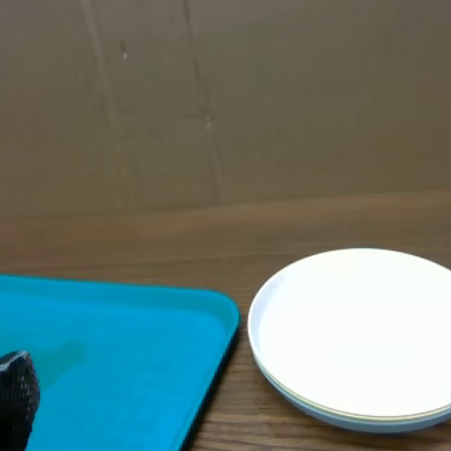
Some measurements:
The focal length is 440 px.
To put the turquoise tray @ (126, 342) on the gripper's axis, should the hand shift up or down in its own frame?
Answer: Down.
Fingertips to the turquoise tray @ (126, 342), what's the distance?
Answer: 0.324 m.
